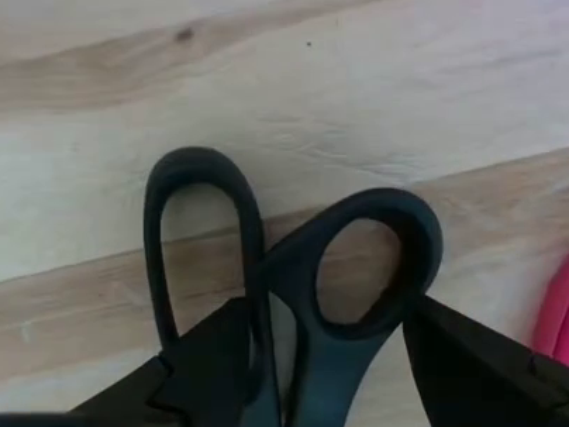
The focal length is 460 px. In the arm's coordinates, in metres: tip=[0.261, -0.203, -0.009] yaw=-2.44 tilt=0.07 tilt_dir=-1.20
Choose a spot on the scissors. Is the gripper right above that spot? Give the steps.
Scissors: at (286, 274)
Spot straight below the gripper: (324, 309)
Gap right in the image ≈ -0.010 m
Gap up in the image ≈ 0.012 m
Image right, in the arm's axes = (cos(yaw), sin(yaw)) = (cos(-2.44), sin(-2.44)) = (-0.764, -0.645)
Image up, in the arm's axes = (-sin(yaw), cos(yaw)) = (0.645, -0.764)
Move = gap right × image right + gap up × image up = -0.010 × (-0.764, -0.645) + 0.012 × (0.645, -0.764) = (0.015, -0.003) m
Target = tip + move = (0.261, -0.203) + (0.015, -0.003) = (0.276, -0.206) m
Distance to move = √(0.015² + (-0.003)²) = 0.015 m
Lined up (within 0.02 m)? 0.015 < 0.02, so yes
